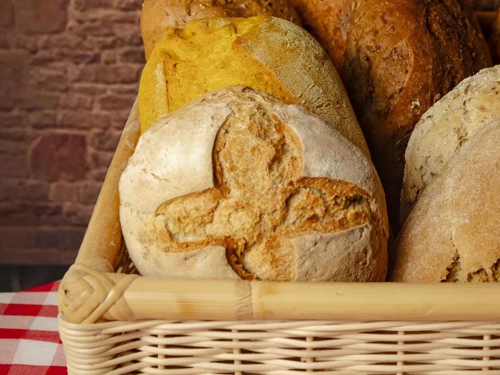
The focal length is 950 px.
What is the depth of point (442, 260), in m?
0.695
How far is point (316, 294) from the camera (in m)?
0.600
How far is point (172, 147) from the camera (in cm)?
66.2
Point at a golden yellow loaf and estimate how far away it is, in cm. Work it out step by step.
Location: (244, 64)
Endpoints: (149, 58), (339, 79)
Apparent size = sqrt((339 - 149)^2 + (79 - 58)^2) = 191 px
Physical size ≈ 16.6 cm
Distance = focal length * physical size / apparent size = 950 * 16.6 / 191 = 82.6 cm
